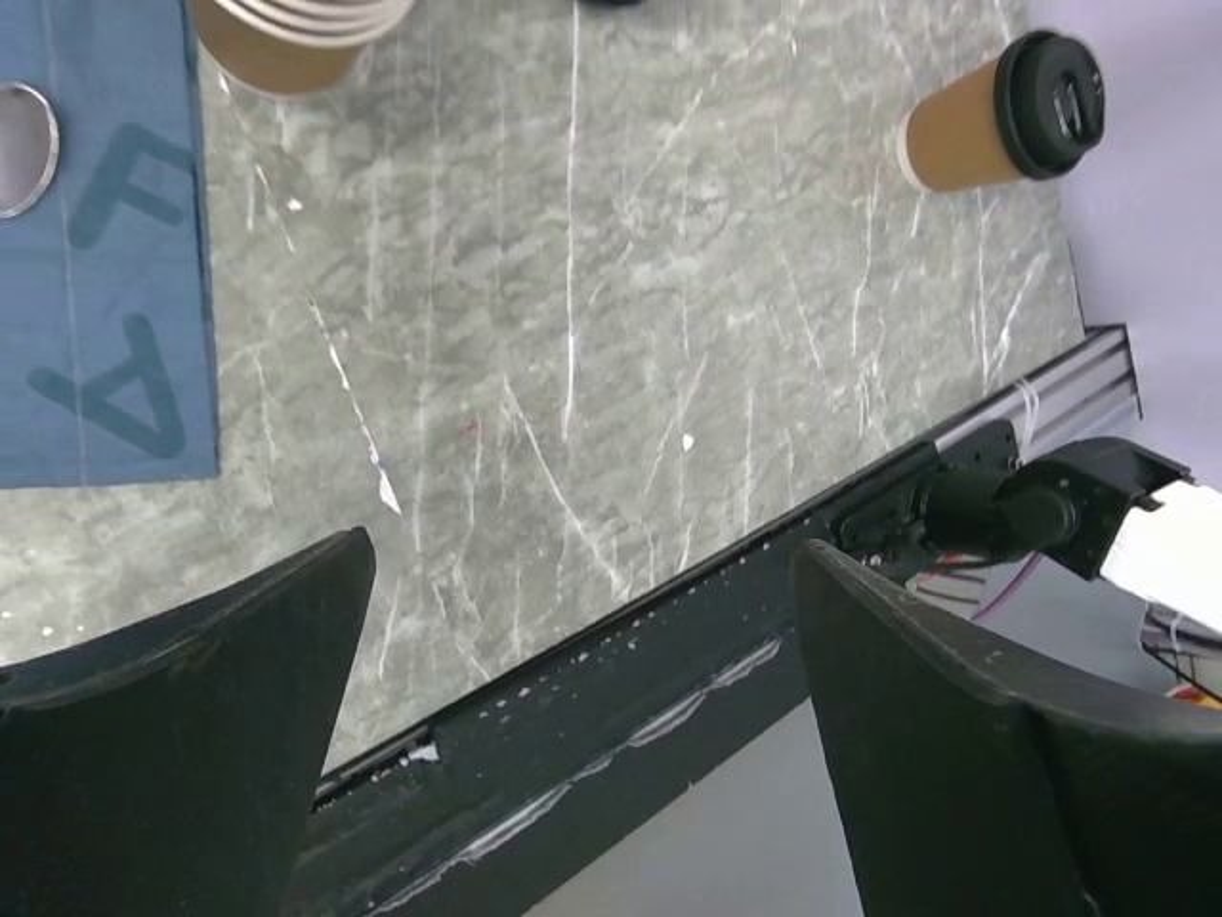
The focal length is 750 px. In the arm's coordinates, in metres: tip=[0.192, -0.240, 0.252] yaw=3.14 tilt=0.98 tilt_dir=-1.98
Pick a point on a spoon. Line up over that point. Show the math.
Spoon: pixel (31, 144)
Spot straight below the gripper: (343, 491)
Gap right in the picture ≈ -0.118 m
Gap up in the picture ≈ 0.135 m
Picture right, in the arm's axes = (cos(yaw), sin(yaw)) = (cos(3.14), sin(3.14)) = (-1.000, 0.002)
Picture up, in the arm's axes = (-sin(yaw), cos(yaw)) = (-0.002, -1.000)
Move = gap right · picture right + gap up · picture up = -0.118 · (-1.000, 0.002) + 0.135 · (-0.002, -1.000) = (0.118, -0.135) m
Goal = tip + move = (0.192, -0.240) + (0.118, -0.135) = (0.310, -0.375) m
Distance to move = √(0.118² + (-0.135)²) = 0.179 m
Lined up already (within 0.02 m)? 0.179 ≥ 0.02, so no
